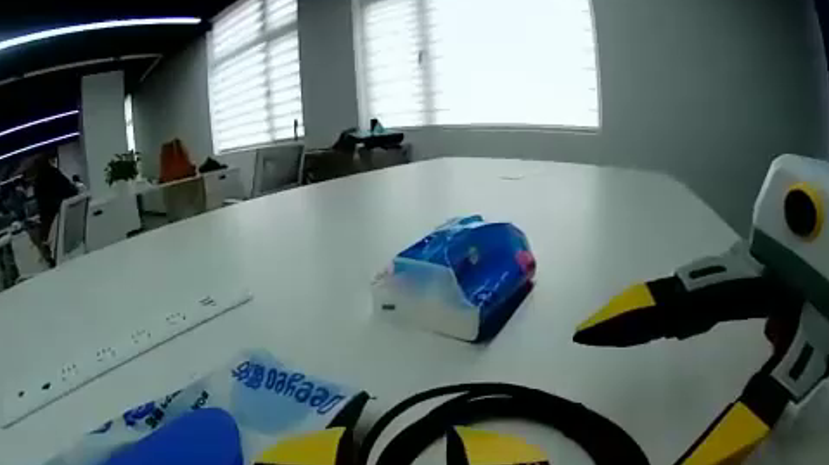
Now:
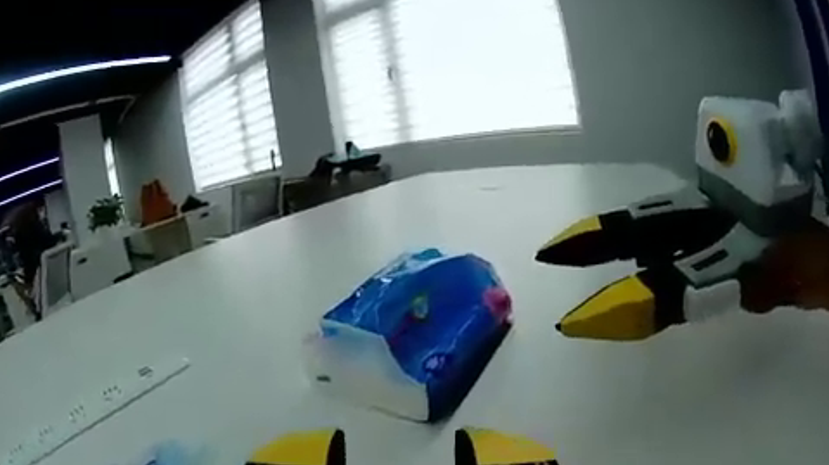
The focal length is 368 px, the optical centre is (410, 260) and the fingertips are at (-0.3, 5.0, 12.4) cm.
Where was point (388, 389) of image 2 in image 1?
[447, 314]
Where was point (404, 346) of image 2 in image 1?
[463, 280]
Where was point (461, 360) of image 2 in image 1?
[502, 300]
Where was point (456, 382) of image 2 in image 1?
[496, 316]
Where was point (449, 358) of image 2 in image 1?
[494, 295]
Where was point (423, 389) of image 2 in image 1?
[477, 313]
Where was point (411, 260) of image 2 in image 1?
[465, 221]
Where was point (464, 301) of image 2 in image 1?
[504, 257]
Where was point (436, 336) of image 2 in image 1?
[483, 279]
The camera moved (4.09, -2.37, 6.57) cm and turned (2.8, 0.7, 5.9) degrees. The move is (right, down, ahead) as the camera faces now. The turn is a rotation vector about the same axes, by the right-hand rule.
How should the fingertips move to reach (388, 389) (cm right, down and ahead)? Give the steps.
In image 1: (447, 314)
Lens distortion: small
Corrected for the turn = (447, 314) rotated by (-2.8, -0.7, -5.9) degrees = (449, 329)
Parallax in x = 449 - 388 = 61 px
Pixels from centre = 449 - 410 = 39 px
Depth = (focal length * move right - pixels from centre * move ahead) / parallax = (368 * 4.09 - 39 * 6.57) / 61 = (1505.12 - 256.23) / 61 = 1248.89 / 61 = 20.5 cm
Right of the camera ≈ -1.3 cm
Down from the camera ≈ 7.5 cm
Offset = (right, down, depth) - fingertips = (-1.3, 7.5, 20.5) - (-0.3, 5.0, 12.4) = (-1.0, 2.5, 8.1) cm
Between the fingers? no
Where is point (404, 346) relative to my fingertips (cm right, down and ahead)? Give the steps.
In image 1: (463, 280)
Lens distortion: small
Corrected for the turn = (463, 280) rotated by (-2.8, -0.7, -5.9) degrees = (461, 293)
Parallax in x = 461 - 404 = 57 px
Pixels from centre = 461 - 410 = 51 px
Depth = (focal length * move right - pixels from centre * move ahead) / parallax = (368 * 4.09 - 51 * 6.57) / 57 = (1505.12 - 335.07) / 57 = 1170.05 / 57 = 20.5 cm
Right of the camera ≈ -0.4 cm
Down from the camera ≈ 5.0 cm
Offset = (right, down, depth) - fingertips = (-0.4, 5.0, 20.5) - (-0.3, 5.0, 12.4) = (-0.1, 0.0, 8.1) cm
Between the fingers? no
